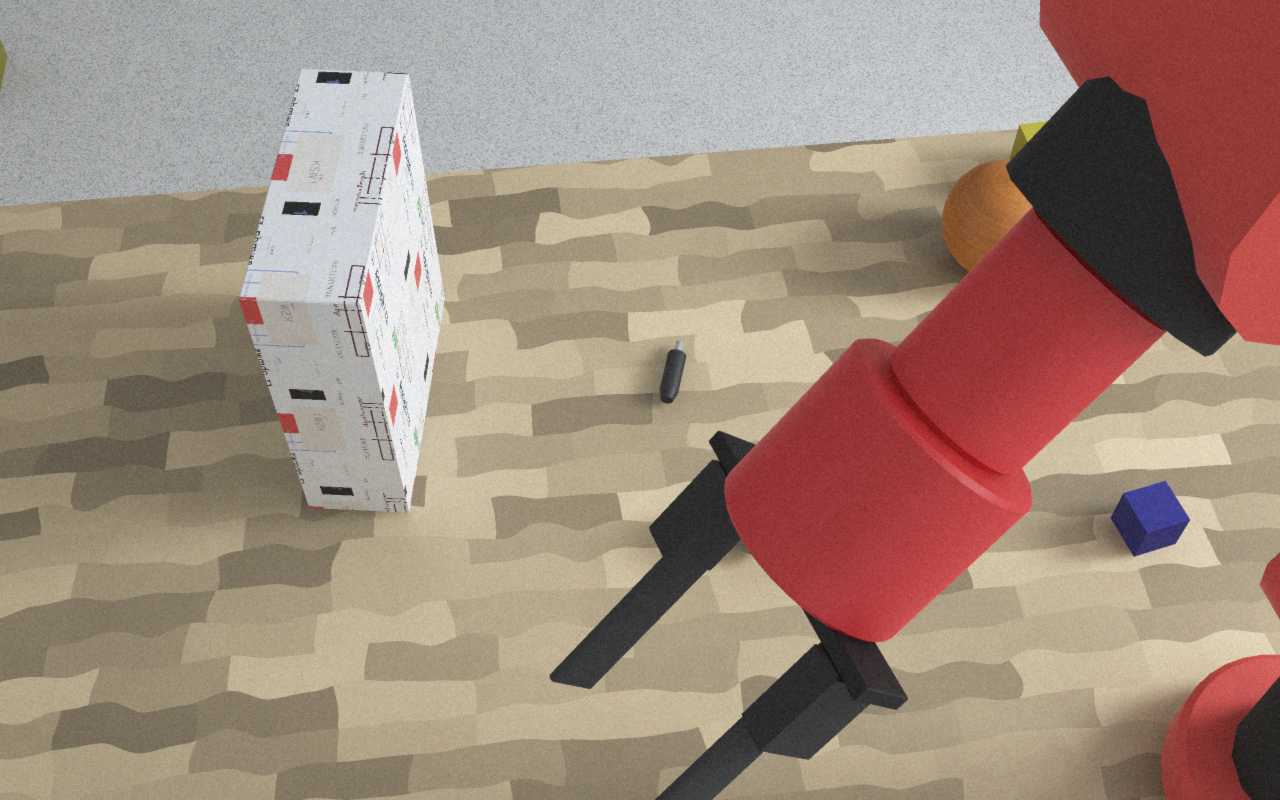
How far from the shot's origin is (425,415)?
93.4cm

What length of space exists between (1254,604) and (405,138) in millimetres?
559

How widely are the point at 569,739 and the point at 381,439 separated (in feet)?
0.645

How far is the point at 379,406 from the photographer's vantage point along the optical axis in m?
0.800

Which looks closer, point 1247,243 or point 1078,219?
point 1247,243

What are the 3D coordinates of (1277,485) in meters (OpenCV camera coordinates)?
(0.393, 0.053, 0.908)

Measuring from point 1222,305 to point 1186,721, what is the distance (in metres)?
0.480

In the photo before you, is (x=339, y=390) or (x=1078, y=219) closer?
(x=1078, y=219)

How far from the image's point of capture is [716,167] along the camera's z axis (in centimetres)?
106.1

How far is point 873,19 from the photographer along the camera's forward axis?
212.6 cm

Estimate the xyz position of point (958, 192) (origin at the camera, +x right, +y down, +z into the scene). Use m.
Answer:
(0.209, -0.136, 0.968)

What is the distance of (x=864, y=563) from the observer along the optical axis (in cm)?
42.0

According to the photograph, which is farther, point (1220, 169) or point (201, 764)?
point (201, 764)

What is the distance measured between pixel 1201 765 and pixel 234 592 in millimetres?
543

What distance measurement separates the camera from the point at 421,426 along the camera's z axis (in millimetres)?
920

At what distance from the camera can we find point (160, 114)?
200.4 centimetres

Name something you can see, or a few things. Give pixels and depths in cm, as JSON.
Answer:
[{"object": "box", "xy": [348, 289], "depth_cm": 73.3}, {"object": "plug", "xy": [672, 373], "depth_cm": 93.9}]

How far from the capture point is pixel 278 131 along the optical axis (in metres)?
1.987
